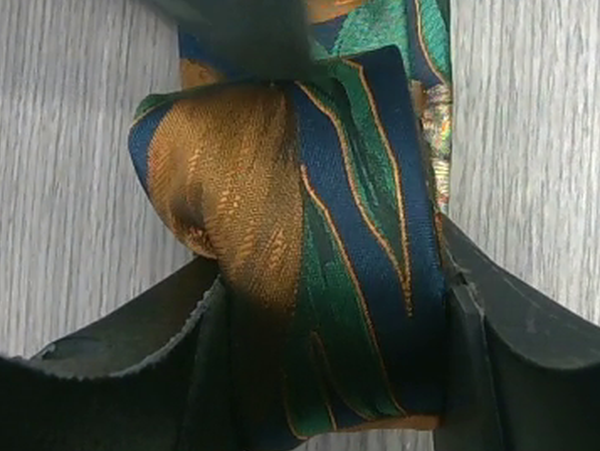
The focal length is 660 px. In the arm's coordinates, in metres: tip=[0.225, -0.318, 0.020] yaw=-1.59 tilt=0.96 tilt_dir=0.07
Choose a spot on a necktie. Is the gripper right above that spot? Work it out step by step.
Necktie: pixel (306, 182)
Going straight down, the gripper lands at: (348, 224)
Gap right in the image: about -0.001 m
Gap up in the image: about 0.008 m
Image right, in the arm's axes = (cos(yaw), sin(yaw)) = (cos(-1.59), sin(-1.59)) = (-0.019, -1.000)
Image up, in the arm's axes = (-sin(yaw), cos(yaw)) = (1.000, -0.019)
Move = gap right * image right + gap up * image up = -0.001 * (-0.019, -1.000) + 0.008 * (1.000, -0.019) = (0.008, 0.001) m
New position = tip + move = (0.225, -0.318) + (0.008, 0.001) = (0.233, -0.317) m
Distance to move = sqrt(0.008^2 + 0.001^2) = 0.008 m
Lined up (within 0.02 m)? 0.008 < 0.02, so yes
